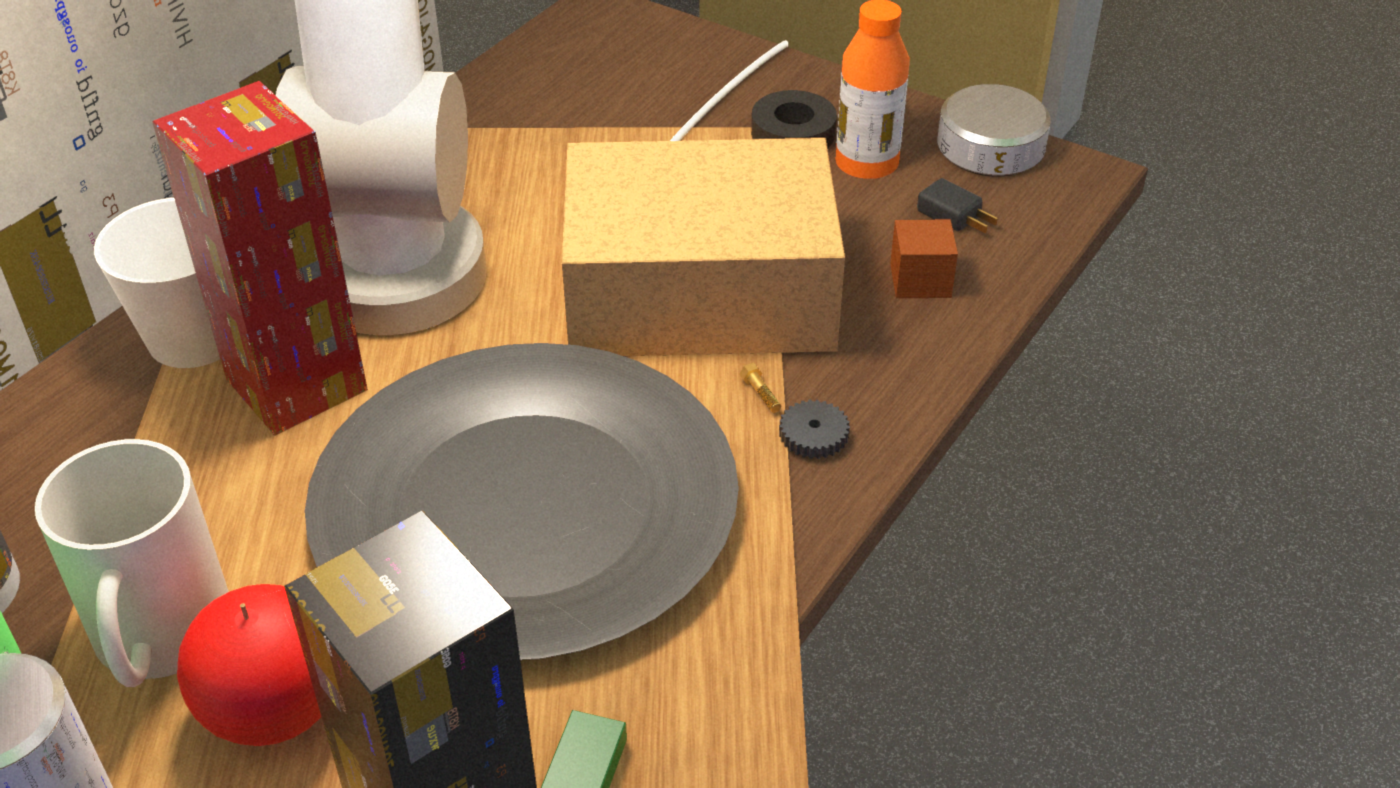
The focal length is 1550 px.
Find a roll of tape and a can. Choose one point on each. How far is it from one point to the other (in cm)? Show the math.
Roll of tape: at (797, 111), depth ≈ 124.9 cm
Can: at (993, 130), depth ≈ 119.1 cm
Gap in the image plane ≈ 14.9 cm
Depth gap = 124.9 - 119.1 = 5.8 cm
Distance = √(gap in the image plane² + depth gap²) = √(14.9² + 5.8²) = 16.0 cm
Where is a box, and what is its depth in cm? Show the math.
Position in the image: (702, 247)
Edge pixels: (562, 250), (842, 244)
Apparent size = √((842 - 562)² + (250 - 244)²) = 280 px
Physical size ≈ 18.2 cm
Depth = focal length × physical size / apparent size = 1550 × 18.2 / 280 = 100.8 cm
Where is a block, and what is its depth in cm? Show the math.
Position in the image: (923, 259)
Edge pixels: (924, 220), (924, 297)
Apparent size = 297 - 220 = 77 px
Physical size ≈ 5.4 cm
Depth = focal length × physical size / apparent size = 1550 × 5.4 / 77 = 108.7 cm
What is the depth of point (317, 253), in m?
0.936
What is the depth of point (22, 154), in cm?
122.7
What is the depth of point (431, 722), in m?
0.649
